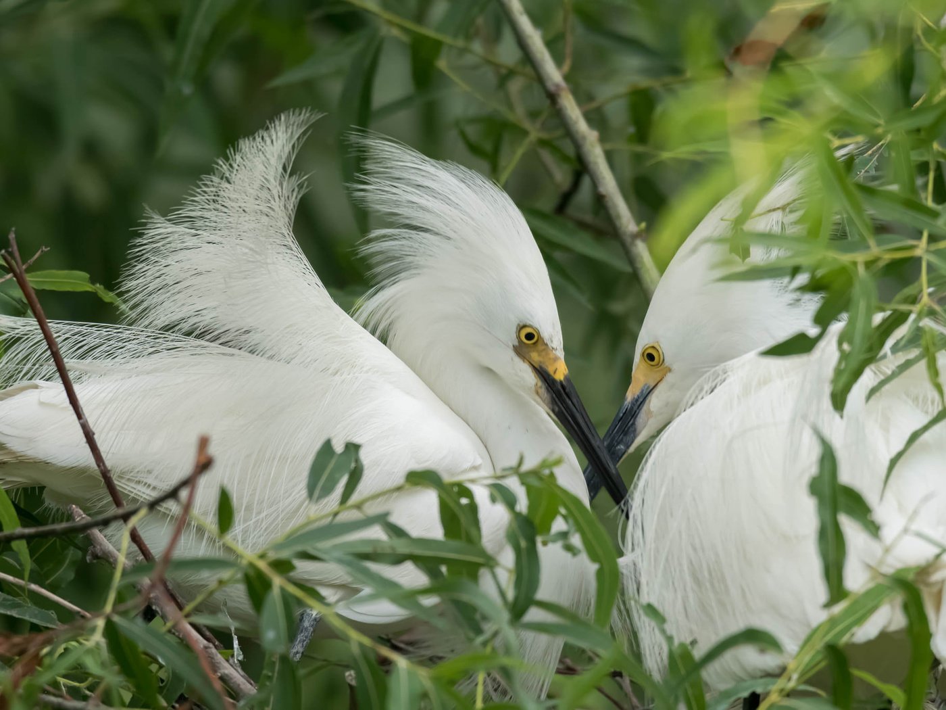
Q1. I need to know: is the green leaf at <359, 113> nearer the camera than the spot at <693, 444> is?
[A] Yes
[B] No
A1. B

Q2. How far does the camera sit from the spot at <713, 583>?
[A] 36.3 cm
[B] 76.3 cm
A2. B

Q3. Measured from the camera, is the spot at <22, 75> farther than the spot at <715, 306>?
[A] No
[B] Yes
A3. B

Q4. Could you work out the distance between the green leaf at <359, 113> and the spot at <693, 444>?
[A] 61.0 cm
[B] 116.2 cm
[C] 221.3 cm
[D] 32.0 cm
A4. D

